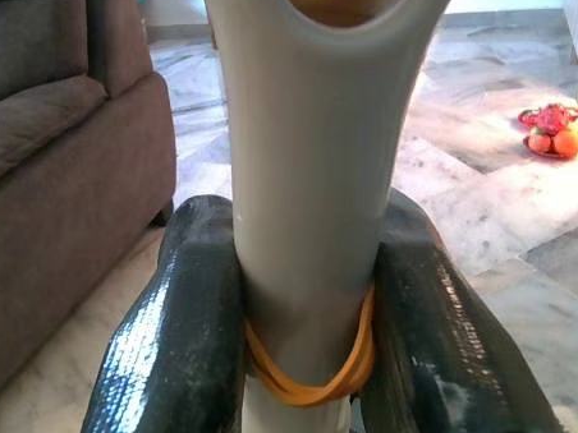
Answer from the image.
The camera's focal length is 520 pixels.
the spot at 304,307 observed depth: 7 cm
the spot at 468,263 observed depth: 130 cm
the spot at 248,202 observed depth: 7 cm
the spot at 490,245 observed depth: 134 cm
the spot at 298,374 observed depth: 8 cm
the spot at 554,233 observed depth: 136 cm
